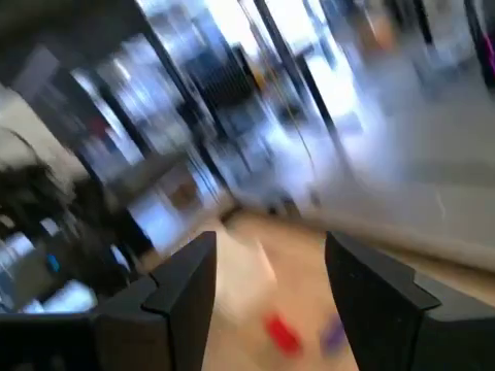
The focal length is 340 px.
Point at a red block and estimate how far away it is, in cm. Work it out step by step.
Pixel: (284, 336)
Opposite edges: (269, 318), (297, 353)
Apparent size = sqrt((297 - 269)**2 + (353 - 318)**2) = 45 px
Physical size ~ 6.3 cm
Distance from the camera = focal length * physical size / apparent size = 340 * 6.3 / 45 = 47.6 cm
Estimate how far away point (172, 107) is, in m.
3.307
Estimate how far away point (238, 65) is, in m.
3.434
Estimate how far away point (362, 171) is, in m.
2.595
